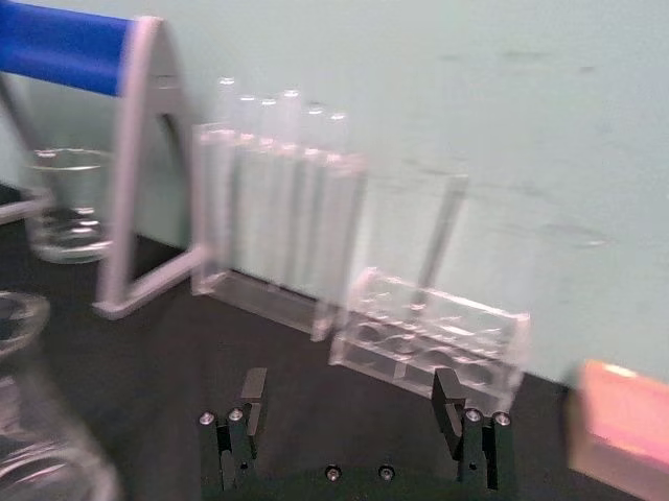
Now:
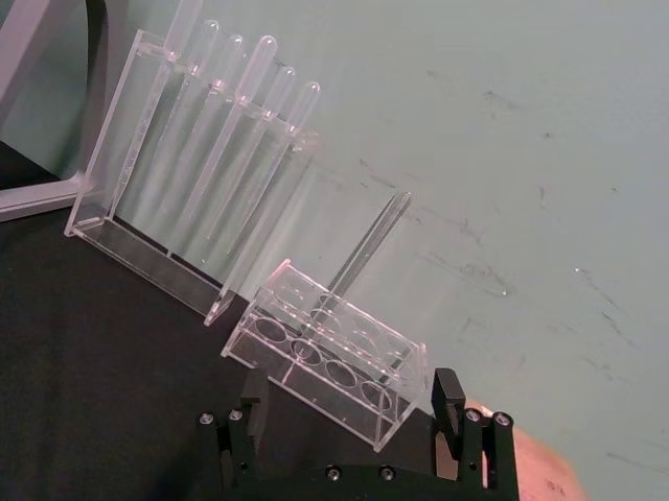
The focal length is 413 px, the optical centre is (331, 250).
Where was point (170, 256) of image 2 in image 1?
[279, 289]
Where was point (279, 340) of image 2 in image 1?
[380, 341]
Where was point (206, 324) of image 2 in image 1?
[316, 339]
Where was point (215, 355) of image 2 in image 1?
[325, 365]
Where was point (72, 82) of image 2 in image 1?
[174, 176]
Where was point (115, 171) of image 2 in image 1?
[218, 235]
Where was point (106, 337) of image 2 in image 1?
[239, 368]
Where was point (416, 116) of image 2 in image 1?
[445, 103]
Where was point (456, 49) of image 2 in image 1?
[461, 28]
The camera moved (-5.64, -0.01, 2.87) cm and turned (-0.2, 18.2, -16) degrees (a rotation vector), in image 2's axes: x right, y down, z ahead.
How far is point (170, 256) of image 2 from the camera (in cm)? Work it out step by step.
In image 1: (279, 289)
Lens distortion: small
With the camera's turn undone = (279, 289) rotated by (0.2, -18.2, 16) degrees = (127, 254)
Shift in x = 127 − 170 = -43 px
Pixels from centre = 127 − 331 = -204 px
Depth = (focal length × move right − pixels from centre × move ahead) / shift = (413 × (-5.64) − (-204) × 2.87) / (-43) = (-2329.32 − (-585.48)) / (-43) = -1743.84 / (-43) = 40.6 cm
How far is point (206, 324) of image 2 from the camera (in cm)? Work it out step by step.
In image 1: (316, 339)
Lens distortion: small
With the camera's turn undone = (316, 339) rotated by (0.2, -18.2, 16) degrees = (154, 317)
Shift in x = 154 − 206 = -52 px
Pixels from centre = 154 − 331 = -177 px
Depth = (focal length × move right − pixels from centre × move ahead) / shift = (413 × (-5.64) − (-177) × 2.87) / (-52) = (-2329.32 − (-507.99)) / (-52) = -1821.33 / (-52) = 35.0 cm
